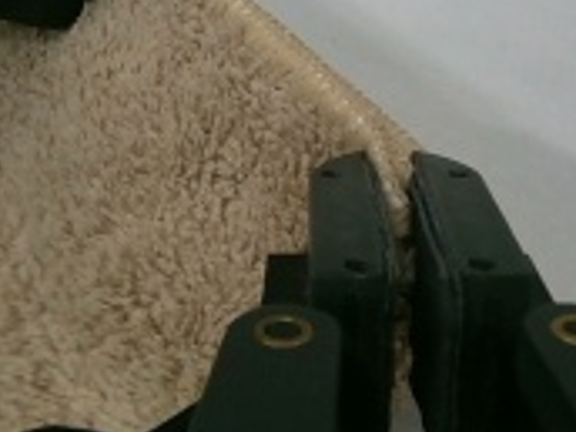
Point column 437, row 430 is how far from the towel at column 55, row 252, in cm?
9.0cm
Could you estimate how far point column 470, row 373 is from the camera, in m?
0.077m
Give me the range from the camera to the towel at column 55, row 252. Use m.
0.145m
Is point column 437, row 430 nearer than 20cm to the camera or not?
yes
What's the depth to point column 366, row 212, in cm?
8.8cm
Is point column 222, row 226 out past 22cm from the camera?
no
